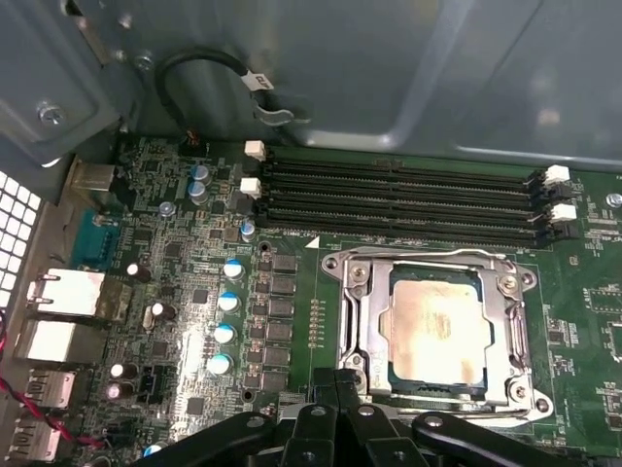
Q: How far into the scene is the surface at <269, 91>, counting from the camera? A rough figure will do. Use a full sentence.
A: Seen from the camera, the surface at <269, 91> lies at a depth of 0.17 m.
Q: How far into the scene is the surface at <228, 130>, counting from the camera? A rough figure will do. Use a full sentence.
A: Seen from the camera, the surface at <228, 130> lies at a depth of 0.20 m.
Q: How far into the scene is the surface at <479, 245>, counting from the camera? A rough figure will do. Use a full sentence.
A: Seen from the camera, the surface at <479, 245> lies at a depth of 0.19 m.
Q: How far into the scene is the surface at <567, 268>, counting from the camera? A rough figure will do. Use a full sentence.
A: Seen from the camera, the surface at <567, 268> lies at a depth of 0.19 m.
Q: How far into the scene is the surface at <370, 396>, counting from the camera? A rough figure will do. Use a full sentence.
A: Seen from the camera, the surface at <370, 396> lies at a depth of 0.16 m.
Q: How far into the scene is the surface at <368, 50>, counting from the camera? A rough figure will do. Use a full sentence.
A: Seen from the camera, the surface at <368, 50> lies at a depth of 0.15 m.
